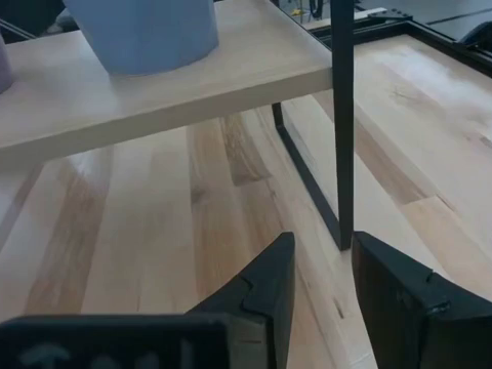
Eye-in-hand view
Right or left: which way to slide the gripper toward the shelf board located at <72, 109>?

left

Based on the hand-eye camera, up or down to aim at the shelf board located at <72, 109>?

up

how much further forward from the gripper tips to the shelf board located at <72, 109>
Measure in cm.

approx. 7.1 cm

